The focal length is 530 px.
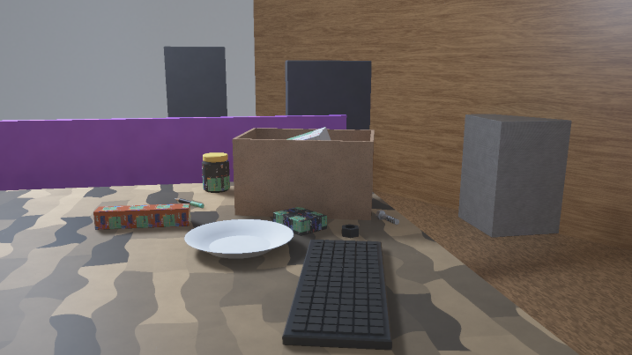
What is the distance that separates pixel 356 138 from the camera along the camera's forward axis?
4.296 ft

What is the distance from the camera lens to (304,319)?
2.183 feet

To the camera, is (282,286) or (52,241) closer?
(282,286)

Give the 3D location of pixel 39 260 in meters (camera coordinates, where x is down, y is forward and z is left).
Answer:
(0.142, 0.908, 0.473)

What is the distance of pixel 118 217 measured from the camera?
107.6 centimetres

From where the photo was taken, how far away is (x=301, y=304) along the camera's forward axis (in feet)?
2.319

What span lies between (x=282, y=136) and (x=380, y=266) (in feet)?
1.867

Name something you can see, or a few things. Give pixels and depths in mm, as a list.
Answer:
- box (142, 216): 1083 mm
- jar (215, 173): 1369 mm
- keyboard (340, 298): 733 mm
- plate (239, 238): 1014 mm

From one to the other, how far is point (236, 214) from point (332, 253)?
34.4 cm

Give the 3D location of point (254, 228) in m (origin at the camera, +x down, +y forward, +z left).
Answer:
(0.100, 1.045, 0.121)

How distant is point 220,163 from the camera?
1.371 m

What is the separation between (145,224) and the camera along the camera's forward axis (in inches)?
42.81

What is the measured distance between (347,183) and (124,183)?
791 mm

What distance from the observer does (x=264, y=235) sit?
40.22 inches

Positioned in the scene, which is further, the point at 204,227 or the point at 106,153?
the point at 106,153

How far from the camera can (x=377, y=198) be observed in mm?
1333

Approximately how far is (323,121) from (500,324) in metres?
1.077

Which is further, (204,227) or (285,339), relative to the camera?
(204,227)
